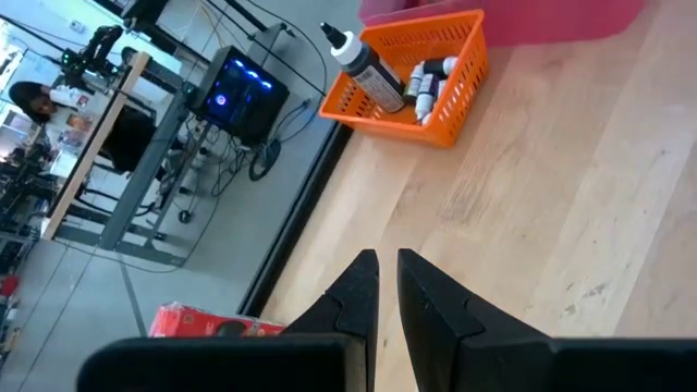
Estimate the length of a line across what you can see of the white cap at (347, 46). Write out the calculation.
Real size: about 2.6 cm
Edges: (336, 58), (356, 38)
Size in pixels = sqrt((356 - 336)^2 + (58 - 38)^2) = 28 px
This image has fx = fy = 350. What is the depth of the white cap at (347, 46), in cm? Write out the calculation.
Depth = focal length * real size / size in pixels = 350 * 2.6 / 28 = 32.5 cm
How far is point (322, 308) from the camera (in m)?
0.069
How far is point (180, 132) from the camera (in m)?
2.777
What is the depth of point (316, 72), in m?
2.306
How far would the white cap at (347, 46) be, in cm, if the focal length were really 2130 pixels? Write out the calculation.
Depth = focal length * real size / size in pixels = 2130 * 2.6 / 28 = 197.8 cm
